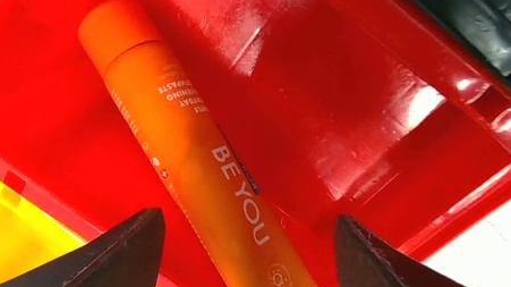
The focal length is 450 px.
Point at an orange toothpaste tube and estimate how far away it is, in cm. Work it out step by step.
Pixel: (205, 186)
Edge pixels: (173, 198), (236, 160)
Apparent size = √((236 - 173)² + (198 - 160)²) = 74 px
Actual size ≈ 2.7 cm
Distance from the camera = focal length · actual size / apparent size = 450 · 2.7 / 74 = 16.4 cm
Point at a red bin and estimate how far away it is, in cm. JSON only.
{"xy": [355, 86], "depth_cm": 18.5}
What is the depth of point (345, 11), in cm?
10.2
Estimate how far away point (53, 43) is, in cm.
16.1
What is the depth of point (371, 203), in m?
0.205
